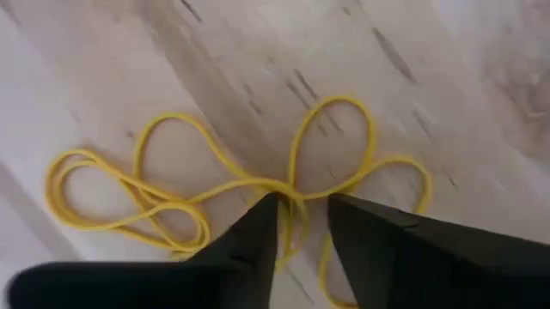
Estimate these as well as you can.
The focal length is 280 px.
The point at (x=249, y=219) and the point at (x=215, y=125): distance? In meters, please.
Approximately 0.042 m.

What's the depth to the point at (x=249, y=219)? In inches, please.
Approximately 3.2 in.

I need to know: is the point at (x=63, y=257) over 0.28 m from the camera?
No.

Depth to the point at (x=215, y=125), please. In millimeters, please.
Approximately 106 mm.

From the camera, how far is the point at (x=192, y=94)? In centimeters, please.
Approximately 10.4 cm.

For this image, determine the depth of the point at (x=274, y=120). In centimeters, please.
Approximately 10.3 cm.

